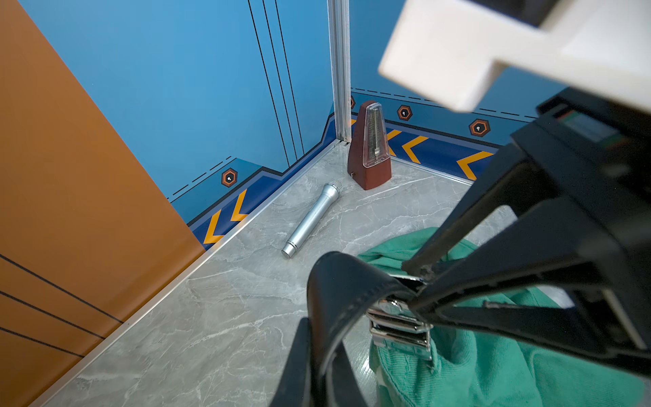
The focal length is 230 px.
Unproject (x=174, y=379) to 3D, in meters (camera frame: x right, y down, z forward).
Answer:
(-0.241, 0.282, 0.381)

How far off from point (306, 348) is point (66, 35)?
0.463 m

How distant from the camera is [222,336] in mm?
418

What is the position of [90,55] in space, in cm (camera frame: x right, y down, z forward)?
(-32.0, -19.0, 31.9)

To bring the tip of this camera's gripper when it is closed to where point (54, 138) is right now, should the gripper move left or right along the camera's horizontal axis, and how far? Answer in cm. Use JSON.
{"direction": "left", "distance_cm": 36.9}

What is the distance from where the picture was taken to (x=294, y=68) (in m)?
0.607

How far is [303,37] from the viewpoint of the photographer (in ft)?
1.960

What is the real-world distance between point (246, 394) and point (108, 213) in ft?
1.205

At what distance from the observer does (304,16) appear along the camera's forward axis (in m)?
0.577

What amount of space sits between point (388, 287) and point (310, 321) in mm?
33

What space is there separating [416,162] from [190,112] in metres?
0.656

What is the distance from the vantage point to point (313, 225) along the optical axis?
54.7 centimetres

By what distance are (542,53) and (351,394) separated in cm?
9.0

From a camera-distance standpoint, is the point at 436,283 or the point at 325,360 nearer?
the point at 325,360

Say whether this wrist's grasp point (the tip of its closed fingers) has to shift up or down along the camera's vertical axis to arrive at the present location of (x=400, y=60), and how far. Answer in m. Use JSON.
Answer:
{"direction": "up", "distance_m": 0.086}

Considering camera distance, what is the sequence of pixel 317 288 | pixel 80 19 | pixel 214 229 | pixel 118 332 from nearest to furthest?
pixel 317 288 → pixel 80 19 → pixel 118 332 → pixel 214 229

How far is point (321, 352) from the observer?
71 mm

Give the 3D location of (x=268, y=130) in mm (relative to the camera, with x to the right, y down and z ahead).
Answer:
(-134, -174, 612)

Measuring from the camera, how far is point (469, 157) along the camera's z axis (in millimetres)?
645

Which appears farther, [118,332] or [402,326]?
[118,332]

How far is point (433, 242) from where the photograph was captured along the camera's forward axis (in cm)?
12.6

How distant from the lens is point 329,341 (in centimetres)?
7.2

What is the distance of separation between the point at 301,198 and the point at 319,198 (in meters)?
0.075

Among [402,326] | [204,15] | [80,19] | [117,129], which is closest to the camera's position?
[402,326]

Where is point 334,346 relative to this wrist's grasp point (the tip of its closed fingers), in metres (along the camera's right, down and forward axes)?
(0.005, -0.007, -0.024)

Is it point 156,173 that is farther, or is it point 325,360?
point 156,173

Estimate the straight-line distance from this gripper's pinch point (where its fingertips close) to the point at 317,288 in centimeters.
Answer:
1.5
